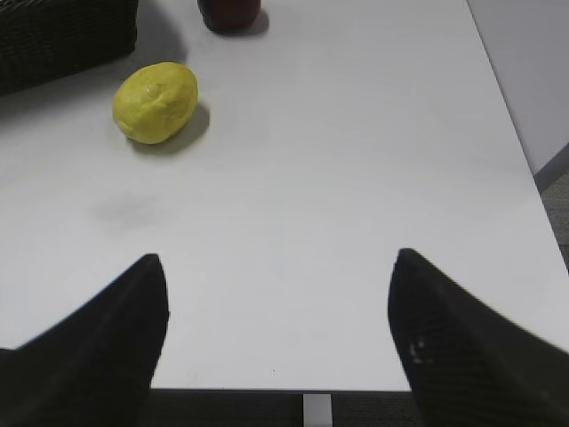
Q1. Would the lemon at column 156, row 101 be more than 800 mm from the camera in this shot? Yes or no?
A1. No.

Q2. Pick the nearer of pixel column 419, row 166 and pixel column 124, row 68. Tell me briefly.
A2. Pixel column 419, row 166, by the look of it.

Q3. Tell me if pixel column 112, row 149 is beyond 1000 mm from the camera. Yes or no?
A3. No.

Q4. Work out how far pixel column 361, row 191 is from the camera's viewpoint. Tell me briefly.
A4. Roughly 408 mm.

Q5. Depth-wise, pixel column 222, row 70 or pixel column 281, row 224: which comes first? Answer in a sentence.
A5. That's pixel column 281, row 224.

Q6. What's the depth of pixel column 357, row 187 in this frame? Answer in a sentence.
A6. It's roughly 411 mm from the lens.

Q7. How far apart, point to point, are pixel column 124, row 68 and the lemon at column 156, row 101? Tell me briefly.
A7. Just about 141 mm.

